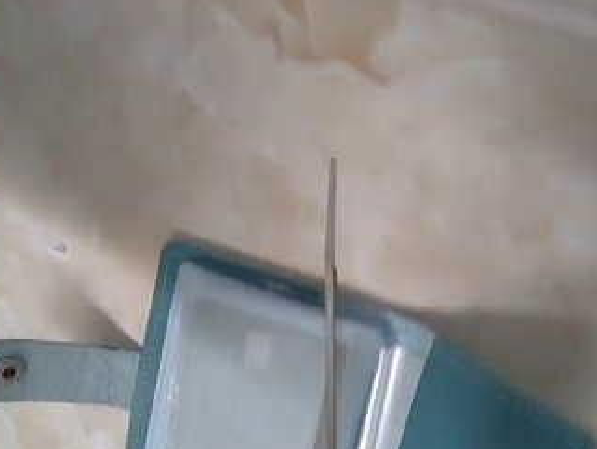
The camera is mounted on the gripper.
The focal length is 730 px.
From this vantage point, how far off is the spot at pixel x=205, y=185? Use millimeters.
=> 234
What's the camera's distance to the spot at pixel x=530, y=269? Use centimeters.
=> 18.5
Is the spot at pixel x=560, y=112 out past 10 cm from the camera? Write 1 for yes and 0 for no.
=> 1
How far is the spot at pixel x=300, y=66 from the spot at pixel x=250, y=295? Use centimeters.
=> 6.8
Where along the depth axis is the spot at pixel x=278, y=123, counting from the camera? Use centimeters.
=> 22.1
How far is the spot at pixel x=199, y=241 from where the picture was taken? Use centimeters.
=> 23.6
